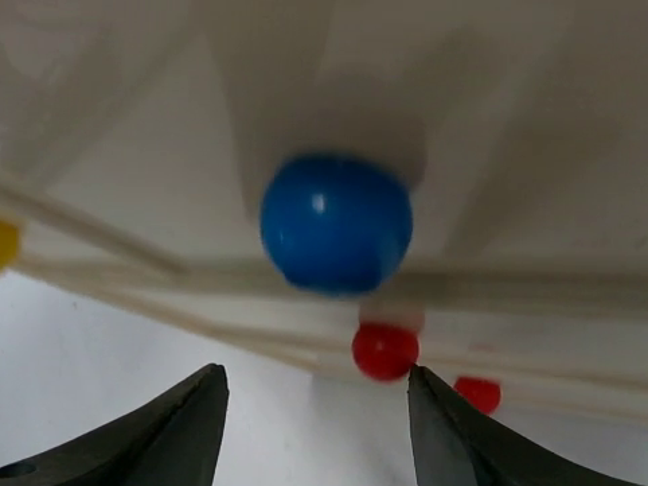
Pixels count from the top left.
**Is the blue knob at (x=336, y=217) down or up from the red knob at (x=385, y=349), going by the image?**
up

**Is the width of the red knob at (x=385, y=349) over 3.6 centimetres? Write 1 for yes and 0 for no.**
0

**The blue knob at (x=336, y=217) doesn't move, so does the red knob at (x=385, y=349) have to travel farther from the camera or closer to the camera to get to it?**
closer

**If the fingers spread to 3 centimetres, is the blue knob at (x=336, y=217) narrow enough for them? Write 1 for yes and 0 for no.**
1

